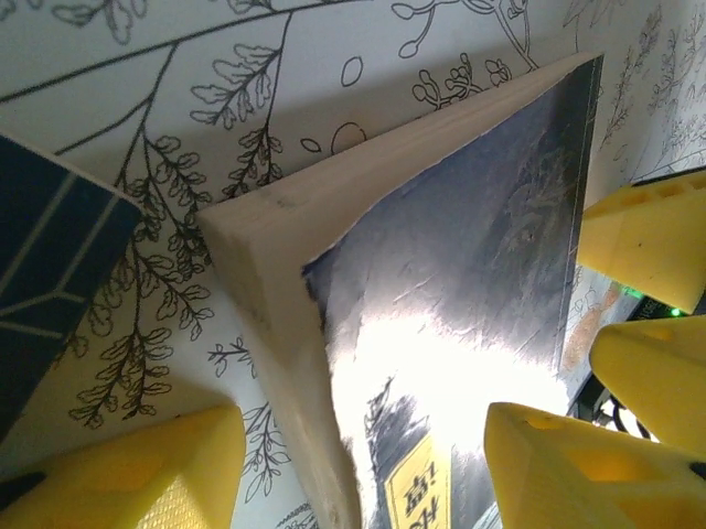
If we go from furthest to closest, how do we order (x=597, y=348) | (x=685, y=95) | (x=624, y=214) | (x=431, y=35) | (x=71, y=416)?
(x=685, y=95), (x=624, y=214), (x=597, y=348), (x=431, y=35), (x=71, y=416)

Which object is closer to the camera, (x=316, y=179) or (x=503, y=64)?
(x=316, y=179)

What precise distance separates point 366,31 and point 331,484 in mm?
97

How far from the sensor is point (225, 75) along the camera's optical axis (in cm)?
6.7

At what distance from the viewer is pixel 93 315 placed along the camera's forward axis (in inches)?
2.63

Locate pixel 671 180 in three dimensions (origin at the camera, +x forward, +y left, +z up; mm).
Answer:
(166, -123, 33)

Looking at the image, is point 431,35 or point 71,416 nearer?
point 71,416

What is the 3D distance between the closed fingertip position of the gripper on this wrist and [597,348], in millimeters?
69

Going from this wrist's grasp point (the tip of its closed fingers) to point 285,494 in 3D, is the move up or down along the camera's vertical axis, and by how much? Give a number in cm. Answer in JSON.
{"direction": "down", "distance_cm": 2.7}

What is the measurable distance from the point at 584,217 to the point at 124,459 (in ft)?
0.560

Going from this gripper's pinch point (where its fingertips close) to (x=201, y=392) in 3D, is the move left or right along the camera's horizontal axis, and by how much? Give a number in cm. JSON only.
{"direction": "left", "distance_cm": 3.3}

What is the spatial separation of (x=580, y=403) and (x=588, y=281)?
0.113 m

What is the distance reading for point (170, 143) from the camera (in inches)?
2.58

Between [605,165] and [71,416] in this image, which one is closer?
[71,416]

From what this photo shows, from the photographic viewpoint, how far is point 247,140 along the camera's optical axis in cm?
7.3

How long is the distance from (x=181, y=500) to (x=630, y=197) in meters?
0.184

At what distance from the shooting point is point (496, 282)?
0.387 ft

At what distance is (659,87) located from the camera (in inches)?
7.44

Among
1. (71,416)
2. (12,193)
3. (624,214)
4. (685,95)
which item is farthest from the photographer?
(685,95)

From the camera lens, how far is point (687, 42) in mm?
193

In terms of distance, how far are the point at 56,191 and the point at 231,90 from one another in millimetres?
31

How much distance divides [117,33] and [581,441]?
94mm

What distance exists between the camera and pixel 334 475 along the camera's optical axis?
94mm

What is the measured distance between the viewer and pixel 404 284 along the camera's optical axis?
3.44 inches

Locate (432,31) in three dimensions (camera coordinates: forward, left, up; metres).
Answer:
(0.092, -0.016, 0.051)

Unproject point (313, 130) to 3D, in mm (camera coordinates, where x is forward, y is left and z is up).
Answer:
(81, 8, 26)

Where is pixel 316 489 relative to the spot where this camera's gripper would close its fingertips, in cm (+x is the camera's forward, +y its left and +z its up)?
(1.5, 1.2, -2.3)
